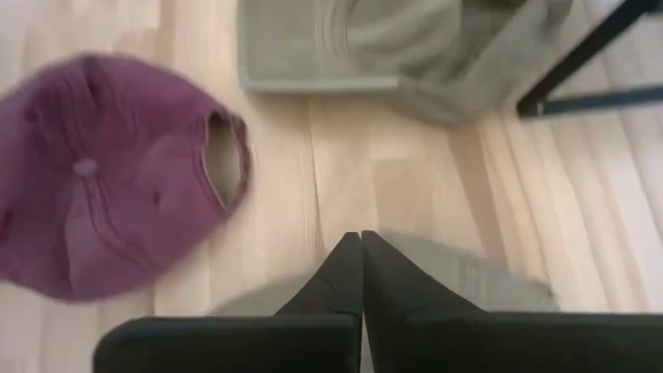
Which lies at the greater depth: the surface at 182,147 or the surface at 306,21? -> The more distant is the surface at 306,21.
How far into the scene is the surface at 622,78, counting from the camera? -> 28.3 cm or so.
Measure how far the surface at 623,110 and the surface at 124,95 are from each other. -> approx 41.0 cm
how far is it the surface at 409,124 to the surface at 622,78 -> Estimated: 18.5 cm.
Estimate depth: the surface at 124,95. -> The depth is 26.9 cm.
